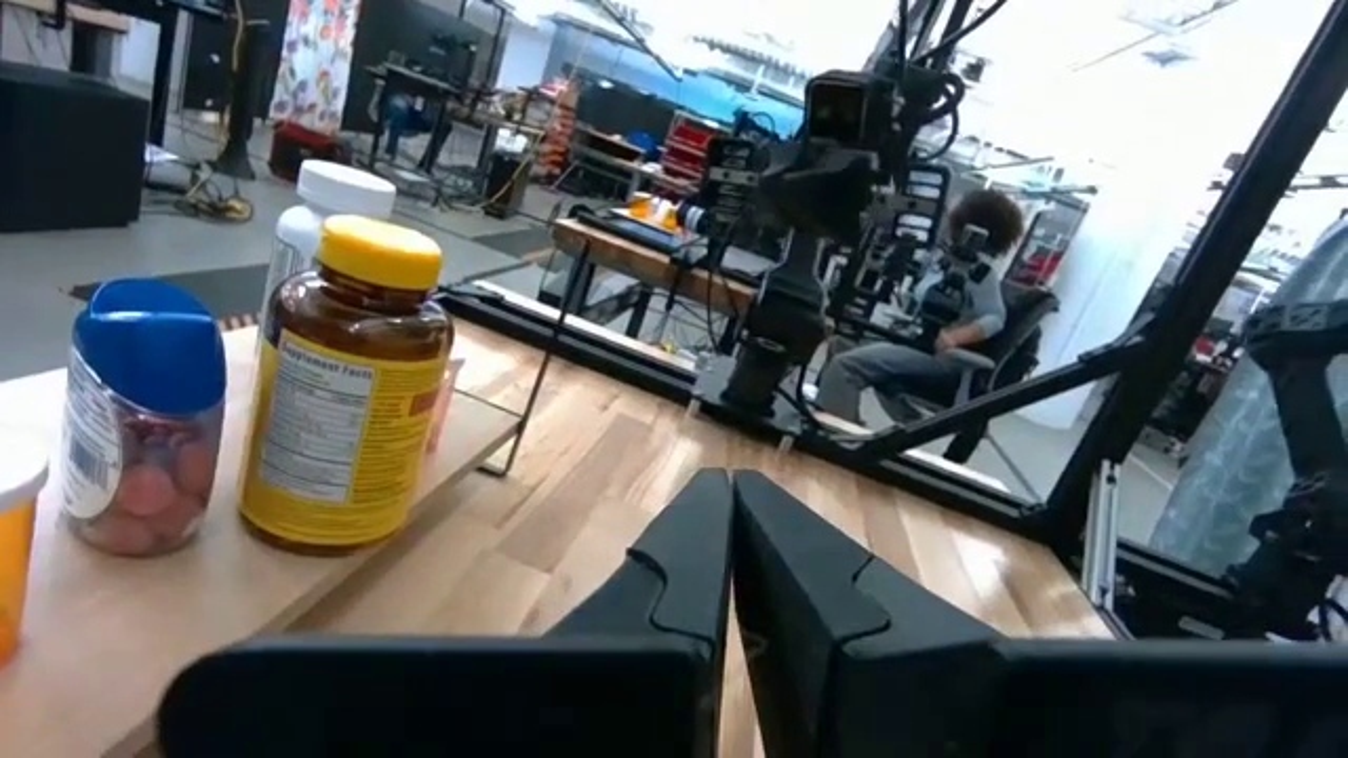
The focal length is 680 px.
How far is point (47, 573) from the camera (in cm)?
23.5
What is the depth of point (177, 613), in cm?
23.9
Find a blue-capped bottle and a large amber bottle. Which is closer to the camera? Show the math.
Blue-capped bottle: pixel (144, 411), depth: about 23.9 cm
Large amber bottle: pixel (344, 390), depth: about 26.8 cm
Compare the depths: 23.9 < 26.8
Answer: blue-capped bottle
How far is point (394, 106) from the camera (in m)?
5.17
